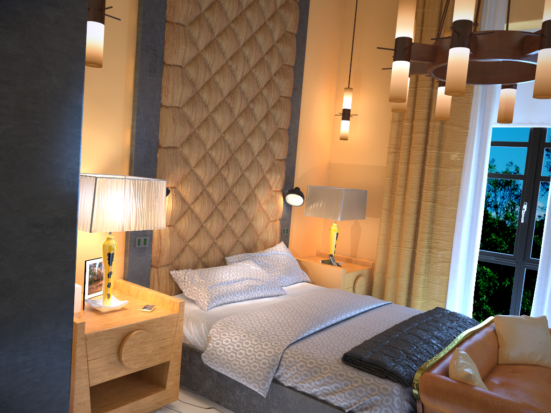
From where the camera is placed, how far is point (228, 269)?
3.79 meters

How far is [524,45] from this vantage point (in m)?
2.20

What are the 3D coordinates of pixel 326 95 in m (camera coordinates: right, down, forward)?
(0.55, -1.31, 5.15)

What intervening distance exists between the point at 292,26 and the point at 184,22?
1.31m

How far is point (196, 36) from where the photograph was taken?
3537 mm

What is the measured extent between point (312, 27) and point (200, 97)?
5.87ft

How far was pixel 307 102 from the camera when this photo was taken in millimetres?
4884

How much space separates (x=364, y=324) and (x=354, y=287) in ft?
4.77

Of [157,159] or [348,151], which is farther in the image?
[348,151]

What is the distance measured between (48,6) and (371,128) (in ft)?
12.7

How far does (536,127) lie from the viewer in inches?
168

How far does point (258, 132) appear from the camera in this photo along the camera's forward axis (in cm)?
420

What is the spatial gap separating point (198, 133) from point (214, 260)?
1.04 metres

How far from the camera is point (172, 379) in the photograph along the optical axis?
116 inches

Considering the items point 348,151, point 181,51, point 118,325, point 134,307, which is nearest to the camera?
point 118,325

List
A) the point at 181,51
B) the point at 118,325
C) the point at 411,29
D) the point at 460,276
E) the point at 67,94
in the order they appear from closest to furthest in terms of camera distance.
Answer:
the point at 67,94 → the point at 411,29 → the point at 118,325 → the point at 181,51 → the point at 460,276

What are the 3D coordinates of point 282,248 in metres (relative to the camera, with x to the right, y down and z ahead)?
(0.07, 0.30, 4.46)

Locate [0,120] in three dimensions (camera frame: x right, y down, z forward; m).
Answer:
(-0.86, -0.30, 1.49)

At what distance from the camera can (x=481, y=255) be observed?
4.59m

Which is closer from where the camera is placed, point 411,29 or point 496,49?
point 496,49

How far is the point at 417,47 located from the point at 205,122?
1.80 meters

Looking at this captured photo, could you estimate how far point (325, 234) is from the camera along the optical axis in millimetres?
5388

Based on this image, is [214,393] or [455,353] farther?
[214,393]
